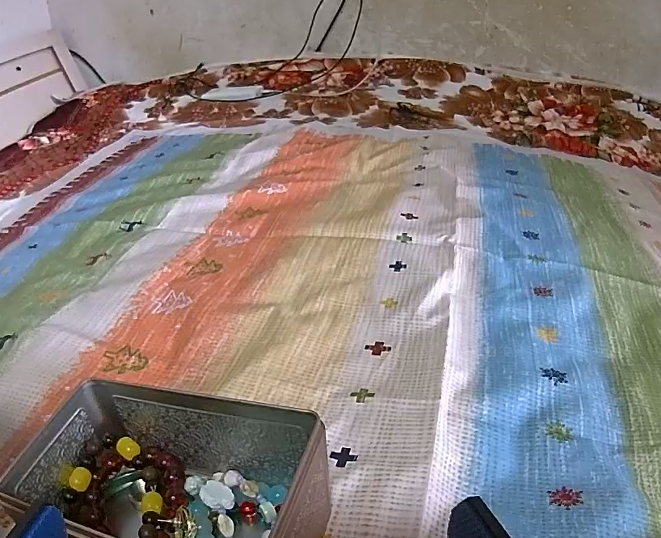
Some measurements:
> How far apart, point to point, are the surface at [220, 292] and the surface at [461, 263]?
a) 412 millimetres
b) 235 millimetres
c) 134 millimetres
b
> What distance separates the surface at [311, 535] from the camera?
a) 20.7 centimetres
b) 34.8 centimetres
a
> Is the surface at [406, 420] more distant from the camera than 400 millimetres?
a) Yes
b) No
b
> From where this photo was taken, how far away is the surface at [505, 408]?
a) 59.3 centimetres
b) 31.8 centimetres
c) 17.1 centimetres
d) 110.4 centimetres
b
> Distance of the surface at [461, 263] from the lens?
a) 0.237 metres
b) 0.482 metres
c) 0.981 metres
b
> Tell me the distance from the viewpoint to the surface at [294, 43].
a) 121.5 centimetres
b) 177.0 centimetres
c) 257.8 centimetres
a
